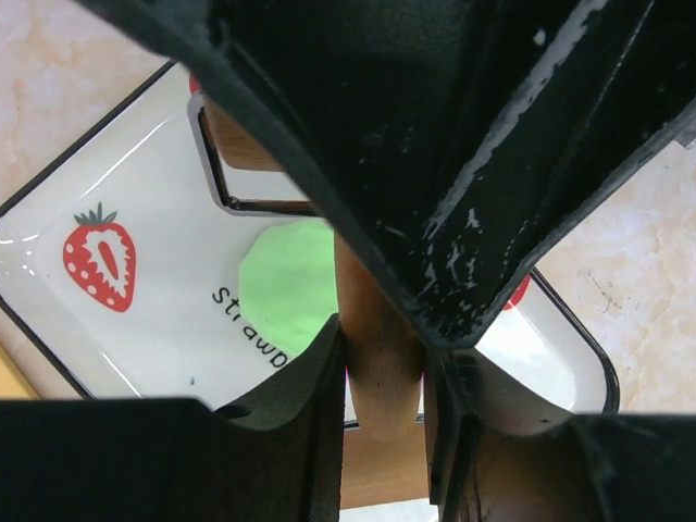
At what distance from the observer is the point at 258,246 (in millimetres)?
304

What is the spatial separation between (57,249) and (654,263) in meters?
0.392

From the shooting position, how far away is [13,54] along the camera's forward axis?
0.322 metres

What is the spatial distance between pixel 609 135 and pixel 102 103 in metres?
0.332

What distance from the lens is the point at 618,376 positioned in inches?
11.64

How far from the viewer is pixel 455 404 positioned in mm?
84

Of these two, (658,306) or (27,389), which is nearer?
(658,306)

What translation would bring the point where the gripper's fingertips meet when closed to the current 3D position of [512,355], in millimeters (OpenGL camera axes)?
(94, -42, -150)

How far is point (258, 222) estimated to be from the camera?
1.013 ft

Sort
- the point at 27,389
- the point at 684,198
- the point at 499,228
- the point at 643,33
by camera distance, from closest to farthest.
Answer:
the point at 643,33 < the point at 499,228 < the point at 684,198 < the point at 27,389

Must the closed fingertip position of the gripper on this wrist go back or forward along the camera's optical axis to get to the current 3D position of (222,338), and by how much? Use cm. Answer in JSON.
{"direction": "forward", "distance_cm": 16.6}

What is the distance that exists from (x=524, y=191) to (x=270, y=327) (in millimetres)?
241

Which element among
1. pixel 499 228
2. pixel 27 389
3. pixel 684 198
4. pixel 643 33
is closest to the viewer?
pixel 643 33

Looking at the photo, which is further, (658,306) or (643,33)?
(658,306)

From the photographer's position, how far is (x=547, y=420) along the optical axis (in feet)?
0.231

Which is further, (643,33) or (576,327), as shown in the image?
(576,327)

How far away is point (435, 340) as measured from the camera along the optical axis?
0.093m

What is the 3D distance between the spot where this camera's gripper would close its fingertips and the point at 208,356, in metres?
0.201

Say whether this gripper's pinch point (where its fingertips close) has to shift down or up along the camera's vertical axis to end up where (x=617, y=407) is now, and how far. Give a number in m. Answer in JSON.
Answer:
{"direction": "down", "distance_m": 0.076}

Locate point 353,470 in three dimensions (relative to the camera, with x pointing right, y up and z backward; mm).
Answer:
(3, -77, -173)

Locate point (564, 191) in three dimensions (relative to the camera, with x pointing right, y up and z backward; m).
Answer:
(0.035, 0.011, -0.072)

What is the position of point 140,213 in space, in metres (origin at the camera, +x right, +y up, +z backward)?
(-0.133, 0.031, -0.316)

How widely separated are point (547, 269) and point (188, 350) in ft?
0.789

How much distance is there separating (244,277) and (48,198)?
0.140 m

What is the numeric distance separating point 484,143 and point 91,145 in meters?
0.318

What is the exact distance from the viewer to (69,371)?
325 millimetres

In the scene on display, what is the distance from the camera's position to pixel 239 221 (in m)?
0.310
